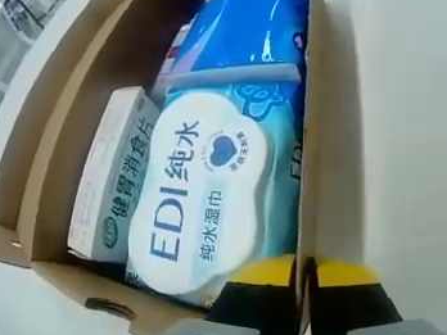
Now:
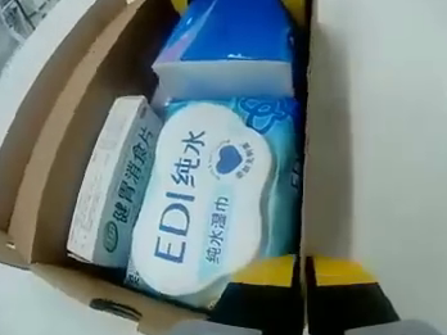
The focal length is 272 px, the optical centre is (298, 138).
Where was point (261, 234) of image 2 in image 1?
[256, 229]
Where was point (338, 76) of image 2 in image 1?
[344, 56]
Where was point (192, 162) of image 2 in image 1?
[185, 154]
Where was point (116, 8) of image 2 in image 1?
[115, 0]
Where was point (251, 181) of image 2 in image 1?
[246, 173]
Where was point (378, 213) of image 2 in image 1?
[387, 202]
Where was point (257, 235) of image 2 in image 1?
[252, 231]
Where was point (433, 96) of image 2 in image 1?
[445, 76]
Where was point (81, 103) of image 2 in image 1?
[76, 99]
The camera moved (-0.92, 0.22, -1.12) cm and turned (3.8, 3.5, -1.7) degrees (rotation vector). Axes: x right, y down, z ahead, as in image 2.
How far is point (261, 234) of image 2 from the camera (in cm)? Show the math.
Match in image 1: (256, 229)
Lens distortion: too large to triangulate
Depth by eye ≈ 12.1 cm
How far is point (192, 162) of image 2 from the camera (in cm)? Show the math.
Match in image 1: (185, 154)
Lens distortion: too large to triangulate
Depth by eye ≈ 14.0 cm
